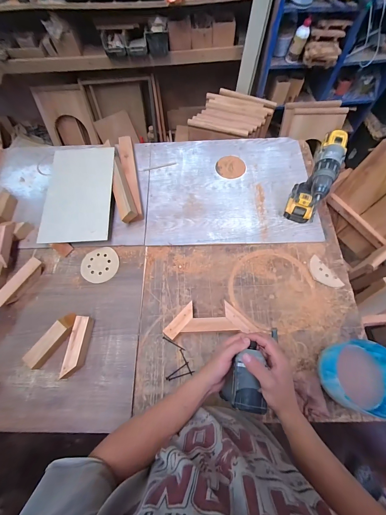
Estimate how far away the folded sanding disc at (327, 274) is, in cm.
72.1
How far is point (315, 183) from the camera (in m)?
0.65
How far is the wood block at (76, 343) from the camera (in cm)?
62.5
